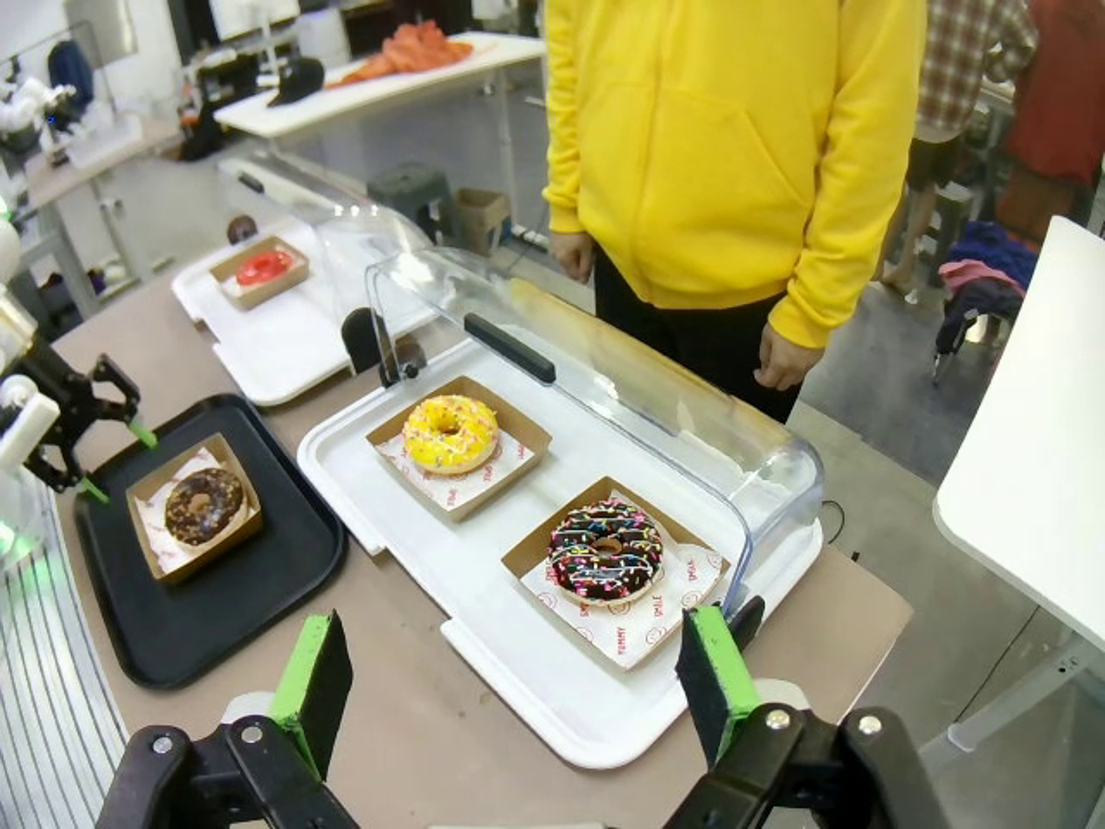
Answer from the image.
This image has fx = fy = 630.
What's the length of the vector from the black tray at [175, 631] to the chocolate donut at [608, 548] in centimetres? Number only.
=> 41.0
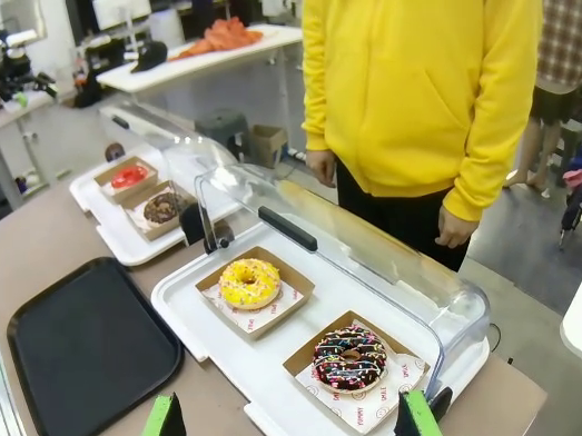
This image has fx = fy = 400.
What's the length of the vector from the chocolate donut at [351, 356] to the black tray at [94, 349] in centimetres? Number only.
=> 40.3
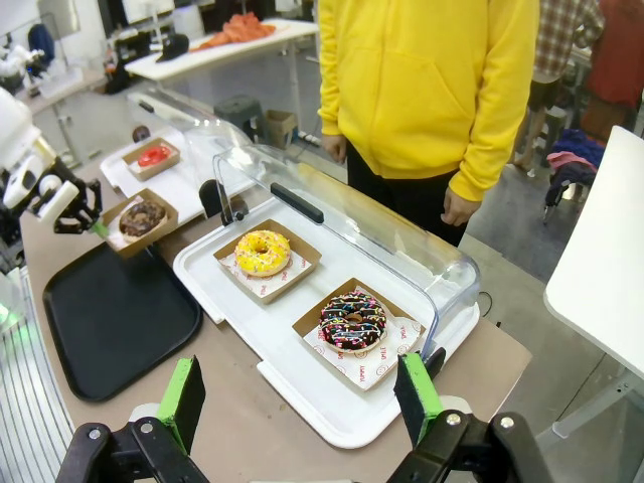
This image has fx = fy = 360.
What's the length of the vector from the black tray at [119, 314] to the chocolate donut at [354, 319] in centimetres? Number only.
=> 40.8
